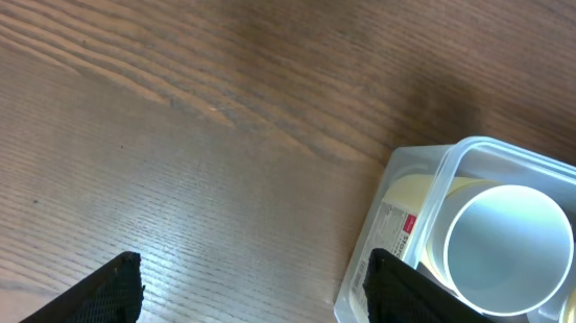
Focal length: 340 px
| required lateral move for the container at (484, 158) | right |
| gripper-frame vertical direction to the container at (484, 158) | down |
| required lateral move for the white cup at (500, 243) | right |
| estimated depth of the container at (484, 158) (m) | 0.21 |
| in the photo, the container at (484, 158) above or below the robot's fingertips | above |
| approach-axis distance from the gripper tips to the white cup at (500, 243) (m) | 0.11 |
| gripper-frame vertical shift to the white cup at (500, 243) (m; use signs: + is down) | 0.09 |
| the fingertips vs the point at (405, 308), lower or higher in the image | higher |
